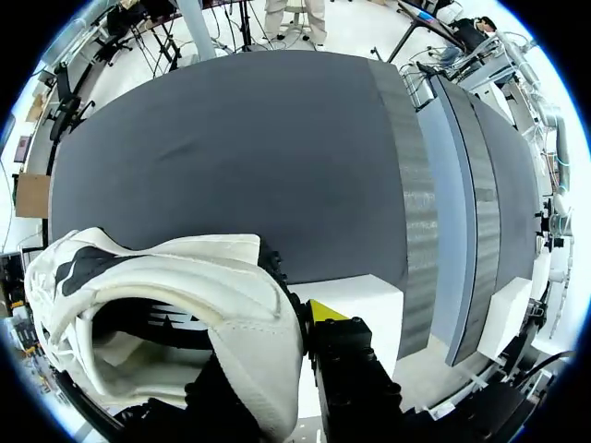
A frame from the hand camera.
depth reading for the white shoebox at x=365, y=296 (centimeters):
29.9
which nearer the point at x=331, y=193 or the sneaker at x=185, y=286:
sneaker at x=185, y=286
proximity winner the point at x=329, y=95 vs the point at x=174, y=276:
point at x=174, y=276
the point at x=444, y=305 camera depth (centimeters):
61.3
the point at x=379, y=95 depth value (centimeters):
44.3
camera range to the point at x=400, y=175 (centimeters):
44.1
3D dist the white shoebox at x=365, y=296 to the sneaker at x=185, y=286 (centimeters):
30.0
